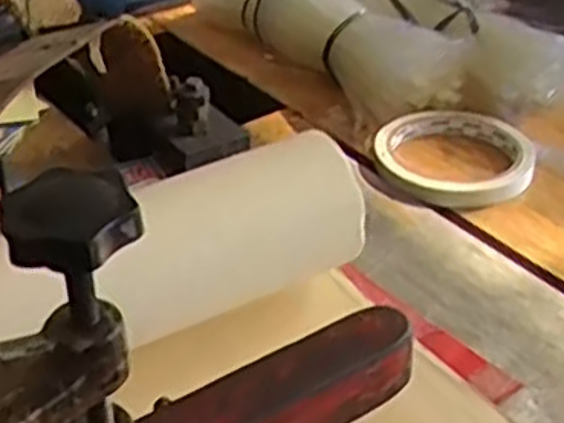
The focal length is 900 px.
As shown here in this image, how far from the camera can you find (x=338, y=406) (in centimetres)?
32.8

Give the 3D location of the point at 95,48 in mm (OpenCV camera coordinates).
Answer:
(-109, -96, 517)

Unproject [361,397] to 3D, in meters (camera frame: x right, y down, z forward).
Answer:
(0.029, 0.068, 0.332)

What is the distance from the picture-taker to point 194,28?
2.450ft

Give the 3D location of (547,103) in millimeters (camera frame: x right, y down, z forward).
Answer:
(184, -75, 633)

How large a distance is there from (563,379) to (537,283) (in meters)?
0.070

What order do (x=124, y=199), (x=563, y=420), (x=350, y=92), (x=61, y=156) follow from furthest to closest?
(x=350, y=92) > (x=61, y=156) > (x=563, y=420) > (x=124, y=199)

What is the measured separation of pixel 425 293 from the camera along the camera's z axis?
45.8cm

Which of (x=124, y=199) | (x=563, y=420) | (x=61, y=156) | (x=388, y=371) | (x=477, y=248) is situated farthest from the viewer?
(x=61, y=156)

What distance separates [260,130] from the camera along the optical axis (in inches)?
24.07

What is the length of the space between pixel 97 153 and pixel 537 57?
1.005ft

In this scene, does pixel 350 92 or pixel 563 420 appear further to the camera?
pixel 350 92

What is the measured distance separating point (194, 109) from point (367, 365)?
270mm

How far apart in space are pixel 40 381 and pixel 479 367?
0.240 meters

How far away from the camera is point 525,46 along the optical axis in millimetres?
625

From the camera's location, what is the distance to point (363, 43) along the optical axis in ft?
2.076

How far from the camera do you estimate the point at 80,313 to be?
24.1cm

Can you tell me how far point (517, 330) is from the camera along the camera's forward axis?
440 mm

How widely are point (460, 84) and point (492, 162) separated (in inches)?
2.74

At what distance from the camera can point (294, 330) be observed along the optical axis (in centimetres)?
42.2

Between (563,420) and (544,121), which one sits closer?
(563,420)

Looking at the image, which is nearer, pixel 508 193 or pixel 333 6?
pixel 508 193

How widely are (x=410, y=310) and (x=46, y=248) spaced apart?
261 mm
